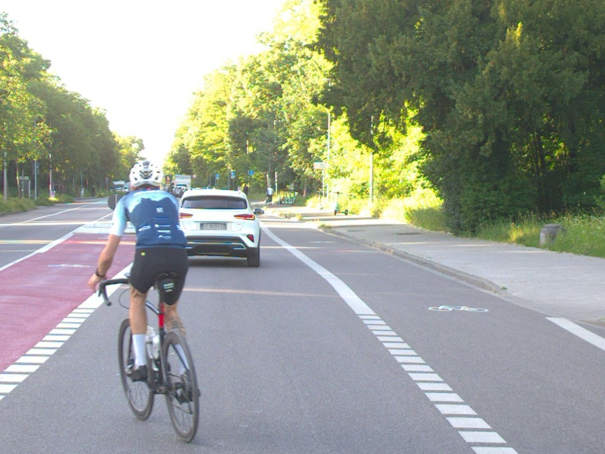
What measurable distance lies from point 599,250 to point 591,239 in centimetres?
157

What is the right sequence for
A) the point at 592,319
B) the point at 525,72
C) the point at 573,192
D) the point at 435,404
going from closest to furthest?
the point at 435,404 < the point at 592,319 < the point at 525,72 < the point at 573,192

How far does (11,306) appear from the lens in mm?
20382

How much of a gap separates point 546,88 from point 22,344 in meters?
29.7

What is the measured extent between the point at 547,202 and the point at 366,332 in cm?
3019

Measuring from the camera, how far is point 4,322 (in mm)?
18226

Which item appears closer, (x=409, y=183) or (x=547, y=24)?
(x=547, y=24)

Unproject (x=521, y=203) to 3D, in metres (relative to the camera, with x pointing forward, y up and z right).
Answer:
(47.06, 0.66, 6.12)

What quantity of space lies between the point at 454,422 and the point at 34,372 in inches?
156

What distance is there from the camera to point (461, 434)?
35.8 feet

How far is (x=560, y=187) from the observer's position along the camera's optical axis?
173 ft

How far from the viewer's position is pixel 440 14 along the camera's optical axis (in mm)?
44718

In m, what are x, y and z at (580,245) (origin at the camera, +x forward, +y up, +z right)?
(37.98, -0.40, 6.26)

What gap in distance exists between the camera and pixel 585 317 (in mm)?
21416

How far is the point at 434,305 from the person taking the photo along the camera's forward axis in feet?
74.7

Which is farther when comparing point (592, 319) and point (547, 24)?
point (547, 24)

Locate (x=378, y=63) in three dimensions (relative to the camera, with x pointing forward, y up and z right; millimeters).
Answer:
(47647, 4610, 2146)

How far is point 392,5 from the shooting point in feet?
153

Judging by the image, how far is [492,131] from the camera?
44138mm

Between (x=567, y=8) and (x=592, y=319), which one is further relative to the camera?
(x=567, y=8)

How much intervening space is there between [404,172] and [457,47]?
3349cm

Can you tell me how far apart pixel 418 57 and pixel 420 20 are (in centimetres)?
250

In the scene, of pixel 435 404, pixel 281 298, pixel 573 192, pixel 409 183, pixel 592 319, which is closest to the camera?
pixel 435 404
